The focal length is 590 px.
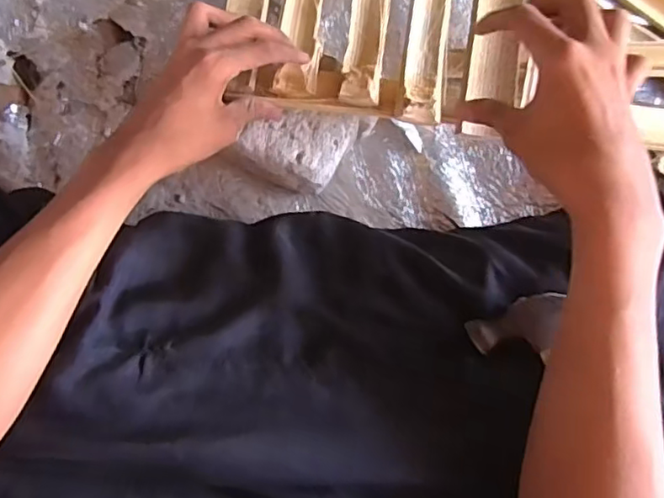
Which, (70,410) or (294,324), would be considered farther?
(294,324)

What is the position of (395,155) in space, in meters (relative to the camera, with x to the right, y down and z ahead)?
(0.061, -0.097, 0.593)

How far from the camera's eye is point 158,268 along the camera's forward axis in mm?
457

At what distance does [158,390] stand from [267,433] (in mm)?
79

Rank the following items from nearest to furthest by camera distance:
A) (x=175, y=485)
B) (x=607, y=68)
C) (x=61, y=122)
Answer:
(x=607, y=68), (x=175, y=485), (x=61, y=122)

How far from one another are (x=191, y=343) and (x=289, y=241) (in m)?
0.135

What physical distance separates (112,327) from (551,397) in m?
0.297

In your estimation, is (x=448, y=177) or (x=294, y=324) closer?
(x=294, y=324)

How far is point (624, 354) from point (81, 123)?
496 mm

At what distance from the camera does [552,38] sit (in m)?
0.377

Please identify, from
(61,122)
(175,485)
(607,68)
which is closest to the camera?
(607,68)

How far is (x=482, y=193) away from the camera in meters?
0.602

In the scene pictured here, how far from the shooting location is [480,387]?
0.450m

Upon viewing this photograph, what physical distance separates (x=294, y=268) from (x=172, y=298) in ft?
0.333

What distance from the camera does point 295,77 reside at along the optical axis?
1.593ft

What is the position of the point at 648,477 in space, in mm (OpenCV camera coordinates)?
(178, 126, 382)

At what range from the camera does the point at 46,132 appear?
55.9cm

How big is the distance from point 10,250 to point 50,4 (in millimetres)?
328

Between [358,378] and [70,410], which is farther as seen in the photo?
[358,378]

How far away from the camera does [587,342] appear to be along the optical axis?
387 millimetres

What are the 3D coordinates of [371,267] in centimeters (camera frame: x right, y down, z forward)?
(3.0, 1.2, 49.9)

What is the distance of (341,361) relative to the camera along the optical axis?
440 mm

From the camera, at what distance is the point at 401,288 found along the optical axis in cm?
48.6
